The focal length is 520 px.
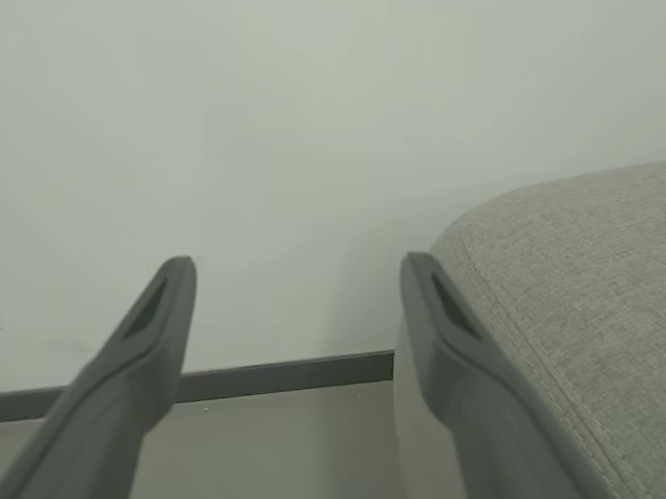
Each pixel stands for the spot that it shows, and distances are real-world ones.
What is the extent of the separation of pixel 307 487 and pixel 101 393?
1.792 ft

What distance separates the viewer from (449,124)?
541 mm

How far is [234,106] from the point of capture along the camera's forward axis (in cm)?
51.0

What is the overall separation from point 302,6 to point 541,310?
35.1cm

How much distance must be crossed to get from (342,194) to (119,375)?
49.8cm

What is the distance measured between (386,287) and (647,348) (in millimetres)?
425

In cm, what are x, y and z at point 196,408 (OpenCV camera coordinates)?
(-18.1, 21.2, 66.9)

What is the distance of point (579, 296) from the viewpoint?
0.25 meters

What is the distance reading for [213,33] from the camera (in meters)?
0.48

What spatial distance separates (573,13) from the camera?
1.649ft

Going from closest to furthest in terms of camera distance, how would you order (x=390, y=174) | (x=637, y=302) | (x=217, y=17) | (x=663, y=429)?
(x=663, y=429) → (x=637, y=302) → (x=217, y=17) → (x=390, y=174)

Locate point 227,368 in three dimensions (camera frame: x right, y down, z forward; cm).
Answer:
(-13.9, 15.7, 66.8)

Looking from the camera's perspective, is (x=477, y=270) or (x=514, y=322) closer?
(x=514, y=322)

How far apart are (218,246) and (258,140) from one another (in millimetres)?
130

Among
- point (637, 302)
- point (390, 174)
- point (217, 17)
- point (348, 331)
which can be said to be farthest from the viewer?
point (348, 331)

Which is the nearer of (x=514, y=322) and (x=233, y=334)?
(x=514, y=322)

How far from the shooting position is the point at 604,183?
0.34 meters

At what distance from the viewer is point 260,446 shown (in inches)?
24.16

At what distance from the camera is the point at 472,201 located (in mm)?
586

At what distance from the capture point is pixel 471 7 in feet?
1.61

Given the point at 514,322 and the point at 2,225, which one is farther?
the point at 2,225

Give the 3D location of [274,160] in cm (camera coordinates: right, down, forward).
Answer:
(-6.0, -9.1, 54.1)

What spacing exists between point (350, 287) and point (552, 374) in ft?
1.33
